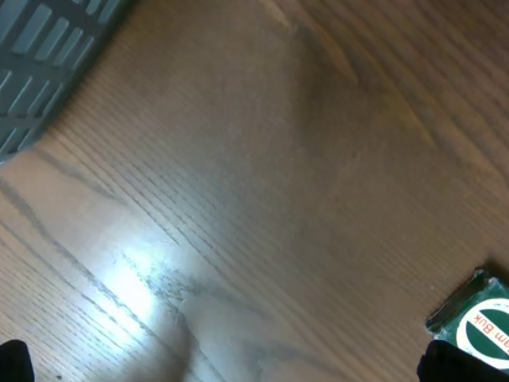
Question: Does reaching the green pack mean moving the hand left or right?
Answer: right

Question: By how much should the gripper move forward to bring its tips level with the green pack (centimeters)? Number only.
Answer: 15.9

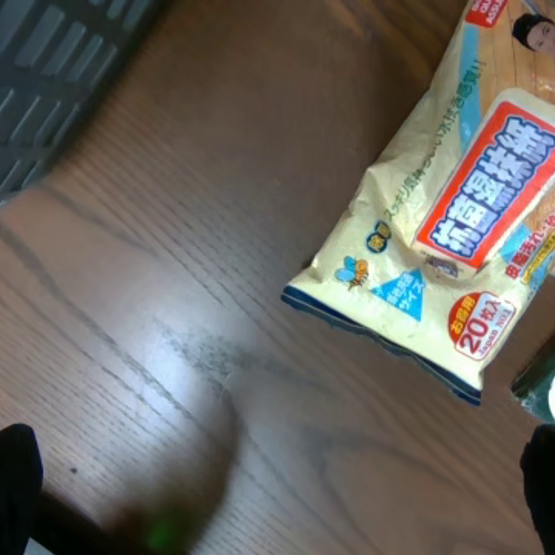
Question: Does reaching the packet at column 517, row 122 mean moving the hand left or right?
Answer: right

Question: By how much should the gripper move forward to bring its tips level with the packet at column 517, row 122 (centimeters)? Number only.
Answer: 18.6

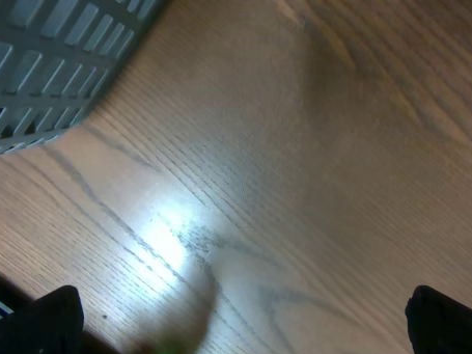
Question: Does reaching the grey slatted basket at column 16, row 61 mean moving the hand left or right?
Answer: left

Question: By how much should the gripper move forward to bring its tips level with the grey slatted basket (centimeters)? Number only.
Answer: 10.6

